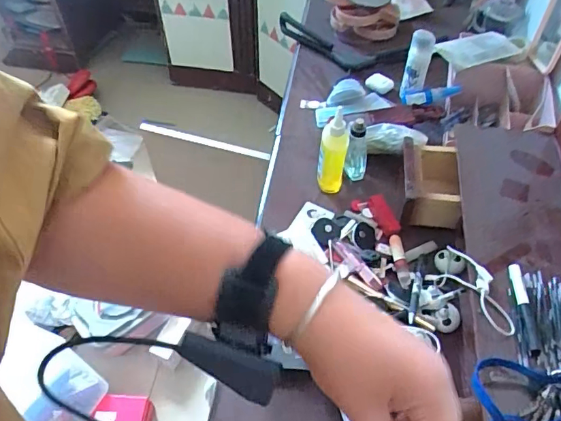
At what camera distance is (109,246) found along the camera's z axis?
0.322 meters

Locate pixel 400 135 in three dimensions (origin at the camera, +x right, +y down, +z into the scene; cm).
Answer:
(20.9, -12.9, 81.8)

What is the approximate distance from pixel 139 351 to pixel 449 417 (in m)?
1.145

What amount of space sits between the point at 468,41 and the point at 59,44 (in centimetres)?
185.0

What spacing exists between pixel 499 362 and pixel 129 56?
2097 millimetres

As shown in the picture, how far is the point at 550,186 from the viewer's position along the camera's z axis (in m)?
0.701

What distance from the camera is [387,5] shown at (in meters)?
1.022

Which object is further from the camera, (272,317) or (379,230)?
(379,230)

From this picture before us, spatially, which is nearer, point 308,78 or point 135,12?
point 308,78

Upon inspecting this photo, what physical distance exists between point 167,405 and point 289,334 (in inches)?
42.58

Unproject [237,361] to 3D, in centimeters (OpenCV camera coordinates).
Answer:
(-2.8, 10.0, 31.1)

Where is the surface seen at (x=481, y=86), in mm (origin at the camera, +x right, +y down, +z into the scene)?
(376, -232, 884)

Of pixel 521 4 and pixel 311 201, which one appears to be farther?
pixel 521 4

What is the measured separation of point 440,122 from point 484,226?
0.273 meters

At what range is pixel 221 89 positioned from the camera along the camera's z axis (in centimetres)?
206.1

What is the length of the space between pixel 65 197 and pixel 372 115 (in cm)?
67.4

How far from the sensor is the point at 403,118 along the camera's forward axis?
888 mm

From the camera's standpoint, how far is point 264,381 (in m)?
0.312

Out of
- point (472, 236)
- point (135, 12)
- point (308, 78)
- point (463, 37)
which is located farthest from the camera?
point (135, 12)

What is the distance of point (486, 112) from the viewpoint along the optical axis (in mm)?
915

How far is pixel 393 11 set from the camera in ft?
3.422

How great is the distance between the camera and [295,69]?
3.454 feet

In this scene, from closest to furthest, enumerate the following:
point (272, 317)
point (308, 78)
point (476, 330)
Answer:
point (272, 317)
point (476, 330)
point (308, 78)
